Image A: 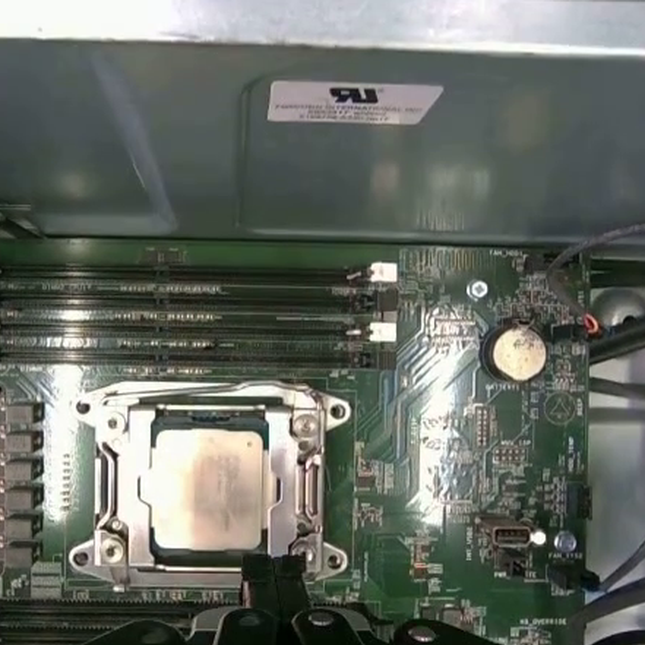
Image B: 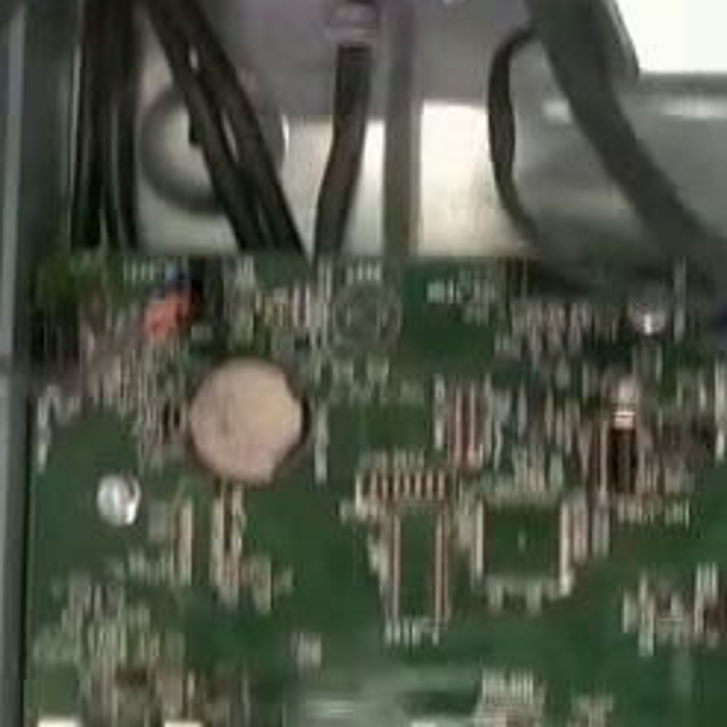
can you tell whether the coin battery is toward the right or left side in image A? right
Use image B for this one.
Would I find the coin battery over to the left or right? left
